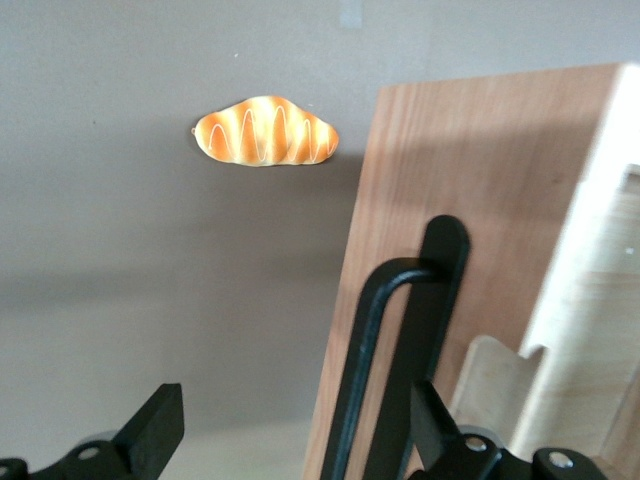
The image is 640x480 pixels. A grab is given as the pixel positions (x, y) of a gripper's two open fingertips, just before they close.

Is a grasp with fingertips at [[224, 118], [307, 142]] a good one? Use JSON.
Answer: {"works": false, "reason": "too_narrow"}

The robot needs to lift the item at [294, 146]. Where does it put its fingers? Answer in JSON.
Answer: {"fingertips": [[267, 84], [268, 174]]}

